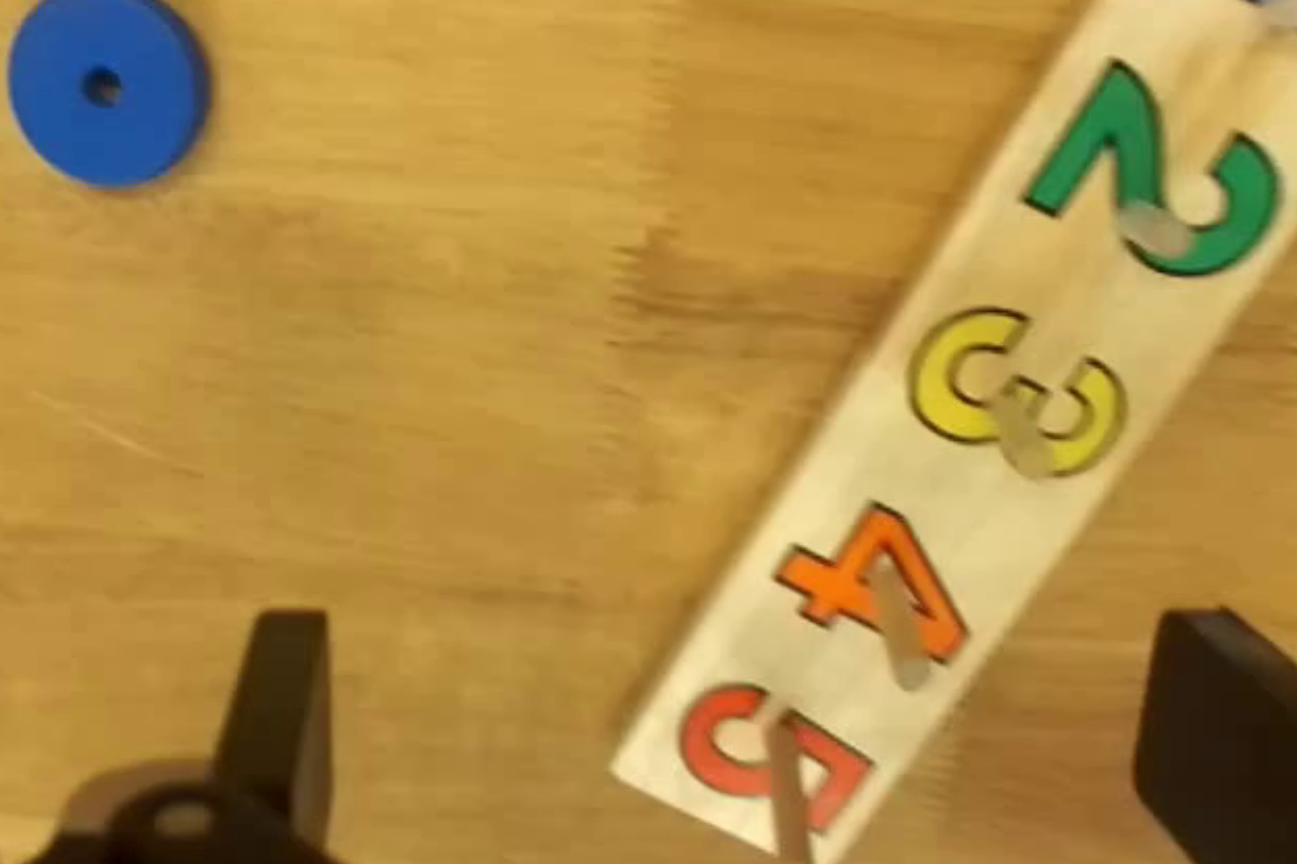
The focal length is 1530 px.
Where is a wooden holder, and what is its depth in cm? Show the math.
Pixel: (944, 475)
Edge pixels: (922, 264), (1164, 419)
Span in pixels = √((1164 - 922)² + (419 - 264)²) = 287 px
True span ≈ 5.7 cm
Distance = focal length × true span / span in pixels = 1530 × 5.7 / 287 = 30.4 cm
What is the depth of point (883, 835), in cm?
34.0
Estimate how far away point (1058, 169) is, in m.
0.281
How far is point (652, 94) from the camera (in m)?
0.290
